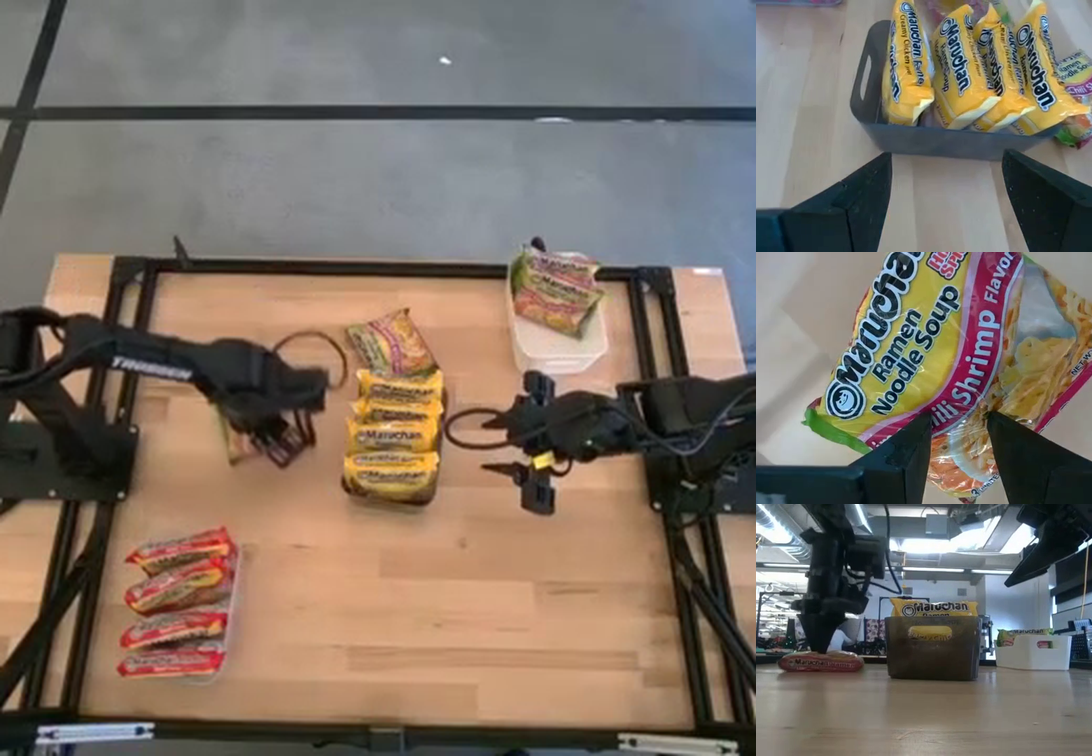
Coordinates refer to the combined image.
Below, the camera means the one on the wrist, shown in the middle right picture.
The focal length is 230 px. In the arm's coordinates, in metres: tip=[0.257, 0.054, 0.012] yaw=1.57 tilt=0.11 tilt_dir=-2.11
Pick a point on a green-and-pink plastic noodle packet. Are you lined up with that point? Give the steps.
Green-and-pink plastic noodle packet: pixel (972, 371)
Where the gripper would land: (960, 419)
Error right in the image ~ 0.005 m
Error up in the image ~ 0.024 m
Image right, in the arm's axes = (cos(yaw), sin(yaw)) = (cos(1.57), sin(1.57)) = (0.001, 1.000)
Image up, in the arm's axes = (-sin(yaw), cos(yaw)) = (-1.000, 0.001)
Move = error right * image right + error up * image up = 0.005 * (0.001, 1.000) + 0.024 * (-1.000, 0.001) = (-0.024, 0.005) m
Goal = tip + move = (0.257, 0.054) + (-0.024, 0.005) = (0.233, 0.059) m
Distance to move = sqrt((-0.024)**2 + 0.005**2) = 0.025 m
Lined up (within 0.02 m)? 0.025 >= 0.02, so no
